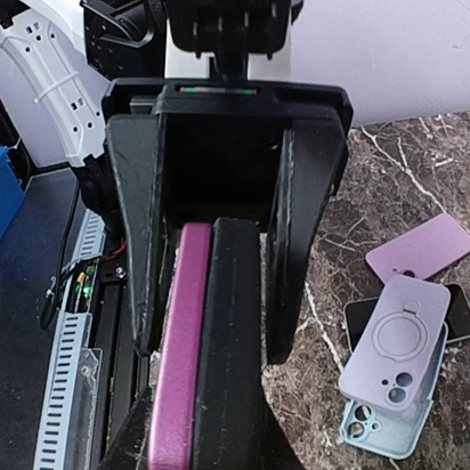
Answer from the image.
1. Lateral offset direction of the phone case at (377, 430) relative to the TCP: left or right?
Right.
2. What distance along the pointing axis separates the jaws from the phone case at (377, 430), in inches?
About 4.5 in.
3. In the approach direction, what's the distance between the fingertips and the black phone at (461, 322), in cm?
About 19.3 cm.
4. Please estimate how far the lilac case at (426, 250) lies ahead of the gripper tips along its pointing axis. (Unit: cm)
About 29.5 cm.
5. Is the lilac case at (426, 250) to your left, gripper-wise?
Nope.
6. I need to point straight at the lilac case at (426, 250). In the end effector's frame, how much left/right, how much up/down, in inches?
10.9 in to the right, then 5.8 in down.
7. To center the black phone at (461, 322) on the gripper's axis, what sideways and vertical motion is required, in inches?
11.1 in to the right, then 6.9 in down.
